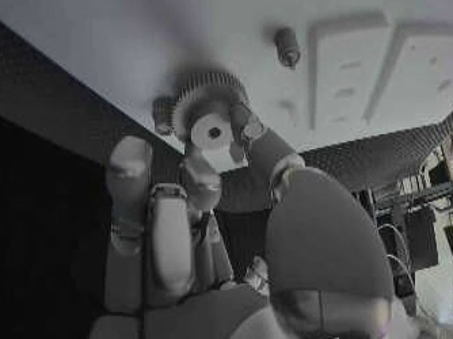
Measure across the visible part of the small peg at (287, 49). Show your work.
Real size ≈ 2.3 cm
Edge pixels: (282, 27), (292, 68)
Size in the image = √((292 - 282)² + (68 - 27)²) = 42 px
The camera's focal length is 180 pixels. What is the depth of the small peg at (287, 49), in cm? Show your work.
Distance from the camera = focal length × real size / size in the image = 180 × 2.3 / 42 = 9.9 cm
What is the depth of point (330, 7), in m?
0.078
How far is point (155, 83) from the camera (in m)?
0.123
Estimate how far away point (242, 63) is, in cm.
11.7
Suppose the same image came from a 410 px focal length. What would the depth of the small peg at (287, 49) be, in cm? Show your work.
Distance from the camera = focal length × real size / size in the image = 410 × 2.3 / 42 = 22.5 cm
